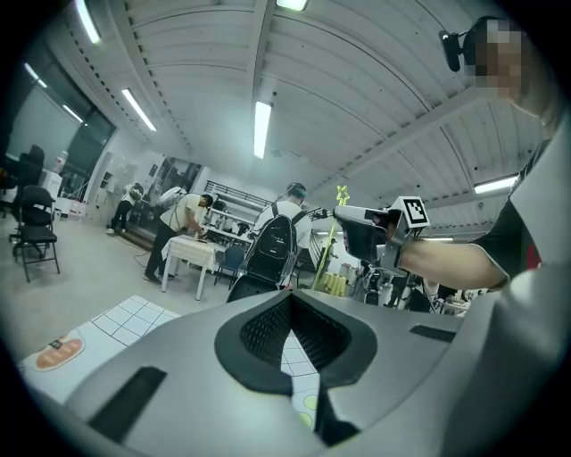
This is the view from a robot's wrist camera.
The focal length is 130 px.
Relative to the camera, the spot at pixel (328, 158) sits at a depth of 2.3 metres.
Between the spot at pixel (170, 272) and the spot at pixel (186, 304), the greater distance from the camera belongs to the spot at pixel (170, 272).
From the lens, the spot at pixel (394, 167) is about 1.9 metres away.
